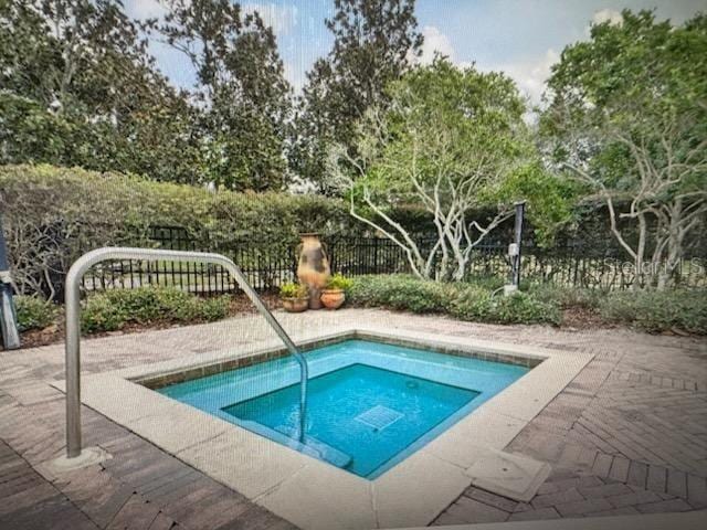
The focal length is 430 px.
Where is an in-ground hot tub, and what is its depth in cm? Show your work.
Pixel: (354, 399)
Opposite edges: (161, 392), (526, 372)
Size in the image = sqrt((526 - 161)^2 + (392 - 372)^2) = 366 px
Actual size ≈ 336.1 cm
Depth = focal length * actual size / size in the image = 430 * 336.1 / 366 = 394.9 cm
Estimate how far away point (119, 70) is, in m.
2.05
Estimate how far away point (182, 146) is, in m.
2.28
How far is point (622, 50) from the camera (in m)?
1.64
